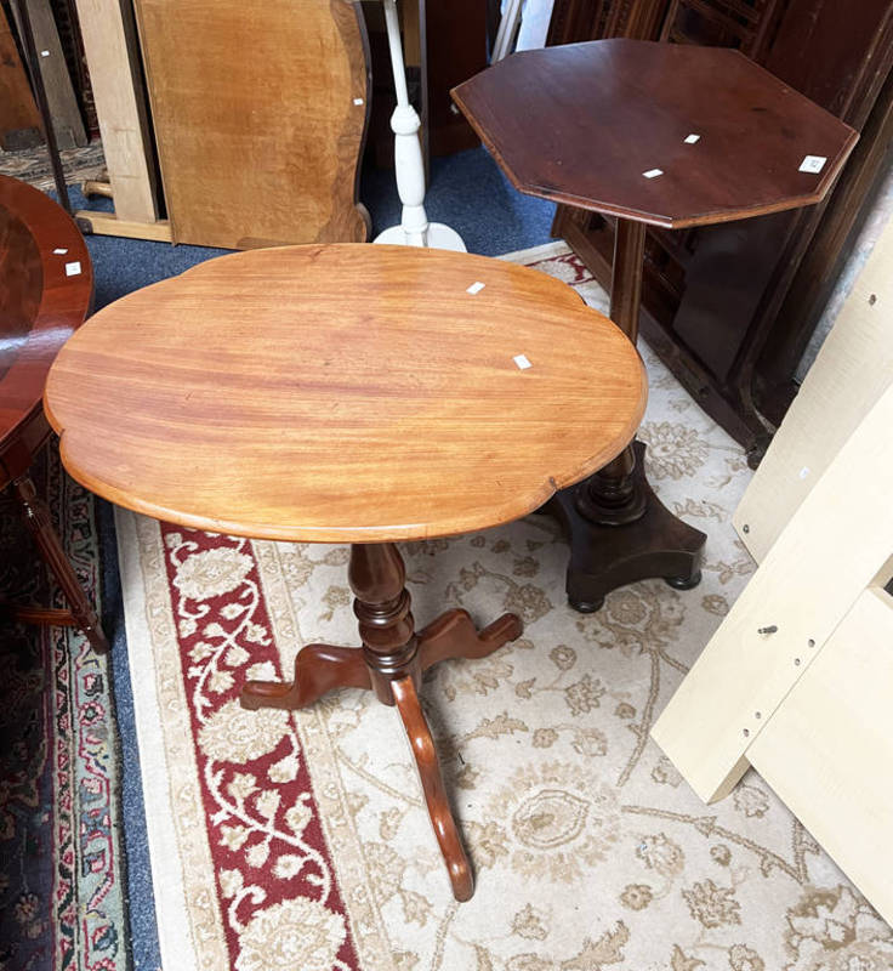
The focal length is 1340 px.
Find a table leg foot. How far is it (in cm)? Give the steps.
Pixel: (434, 789)
Edges: (401, 677), (466, 898)
Size in pixels = √((466 - 401)² + (898 - 677)²) = 230 px
Actual size ≈ 30.4 cm
Distance = focal length · actual size / size in pixels = 1340 · 30.4 / 230 = 177.1 cm
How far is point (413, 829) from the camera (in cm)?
183.6
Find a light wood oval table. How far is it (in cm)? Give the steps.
Pixel: (351, 429)
Edges: (50, 375), (598, 467)
Size in pixels = √((598 - 50)² + (467 - 375)²) = 556 px
Actual size ≈ 63.4 cm
Distance = focal length · actual size / size in pixels = 1340 · 63.4 / 556 = 152.8 cm
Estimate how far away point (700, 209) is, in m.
1.62
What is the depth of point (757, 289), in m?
2.26
